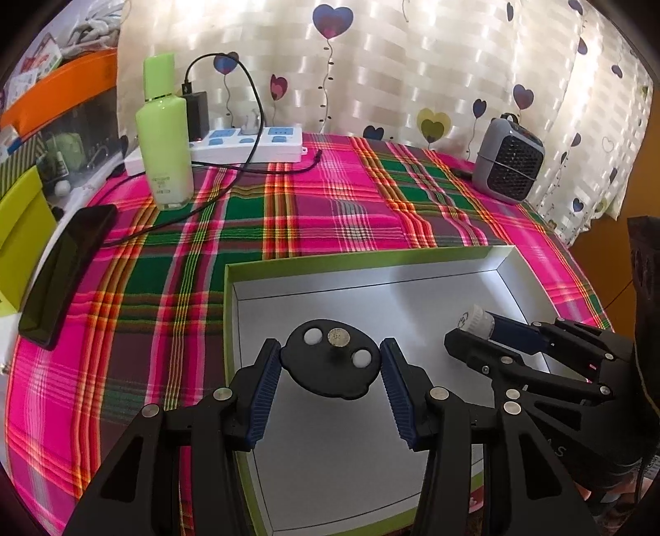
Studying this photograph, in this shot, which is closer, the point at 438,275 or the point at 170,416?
the point at 170,416

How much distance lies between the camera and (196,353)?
13.3 centimetres

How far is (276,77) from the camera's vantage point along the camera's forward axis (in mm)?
315

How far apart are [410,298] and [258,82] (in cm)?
41.8

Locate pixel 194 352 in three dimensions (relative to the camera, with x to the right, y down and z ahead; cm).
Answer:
(-8.1, 4.3, 13.3)

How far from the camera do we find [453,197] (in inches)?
11.95

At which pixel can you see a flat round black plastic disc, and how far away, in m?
(332, 364), 0.104 m

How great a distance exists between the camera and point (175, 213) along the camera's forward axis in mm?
208

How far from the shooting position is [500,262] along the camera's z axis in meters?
0.21

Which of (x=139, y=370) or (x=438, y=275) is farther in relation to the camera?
(x=438, y=275)

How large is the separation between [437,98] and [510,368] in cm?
49.4

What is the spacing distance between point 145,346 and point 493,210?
428mm

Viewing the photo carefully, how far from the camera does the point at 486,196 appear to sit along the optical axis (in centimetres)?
33.7

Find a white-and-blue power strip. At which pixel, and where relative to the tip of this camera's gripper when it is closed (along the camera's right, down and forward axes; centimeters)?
(248, 144), offset (-9.8, -19.8, 13.4)

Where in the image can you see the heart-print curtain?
(413, 62)

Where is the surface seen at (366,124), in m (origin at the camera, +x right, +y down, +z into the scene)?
(0.066, -0.278, 0.388)

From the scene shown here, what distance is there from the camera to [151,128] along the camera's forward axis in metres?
0.14

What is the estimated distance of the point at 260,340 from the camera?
14.4 centimetres

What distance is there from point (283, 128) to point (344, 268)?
265mm

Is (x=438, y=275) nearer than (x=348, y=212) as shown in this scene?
Yes
